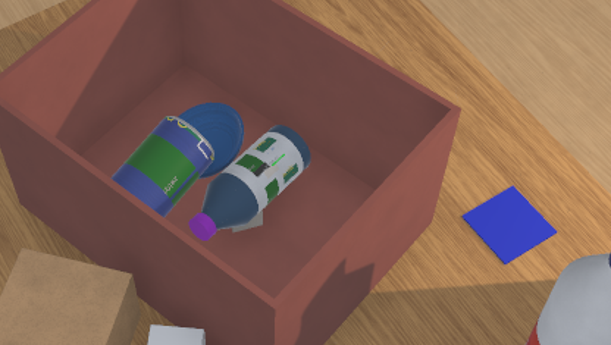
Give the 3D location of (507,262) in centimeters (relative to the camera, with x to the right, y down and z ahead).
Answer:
(23.5, 10.5, 124.4)

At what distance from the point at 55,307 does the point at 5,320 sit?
0.053 metres

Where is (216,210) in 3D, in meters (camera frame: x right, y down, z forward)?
(-0.099, 0.042, 1.168)

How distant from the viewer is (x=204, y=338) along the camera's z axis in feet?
3.719

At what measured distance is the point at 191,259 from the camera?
1.008m

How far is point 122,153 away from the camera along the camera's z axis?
1311 mm

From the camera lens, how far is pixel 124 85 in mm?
1302

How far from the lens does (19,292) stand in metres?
1.088

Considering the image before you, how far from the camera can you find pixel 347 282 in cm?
110.9

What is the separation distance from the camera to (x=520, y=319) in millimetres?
1205

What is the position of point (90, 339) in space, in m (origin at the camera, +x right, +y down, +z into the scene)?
(-0.220, 0.171, 1.061)

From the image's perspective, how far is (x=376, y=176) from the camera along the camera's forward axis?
127.2 cm

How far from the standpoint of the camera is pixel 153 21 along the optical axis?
1.277 metres
